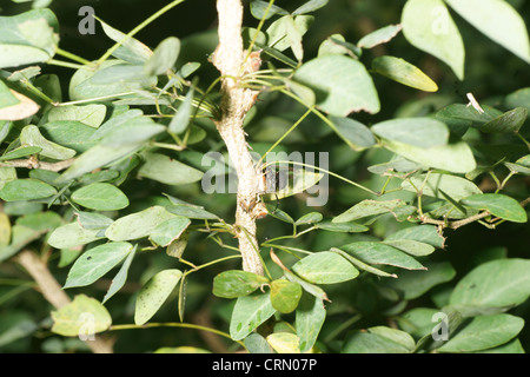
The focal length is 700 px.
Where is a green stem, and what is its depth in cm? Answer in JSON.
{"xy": [173, 325], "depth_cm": 37.0}
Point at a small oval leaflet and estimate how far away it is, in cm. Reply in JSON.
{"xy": [154, 295], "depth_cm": 29.8}
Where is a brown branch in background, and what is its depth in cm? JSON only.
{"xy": [54, 292], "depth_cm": 40.4}
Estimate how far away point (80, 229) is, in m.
0.31
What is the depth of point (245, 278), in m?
0.28
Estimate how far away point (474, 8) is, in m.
0.22
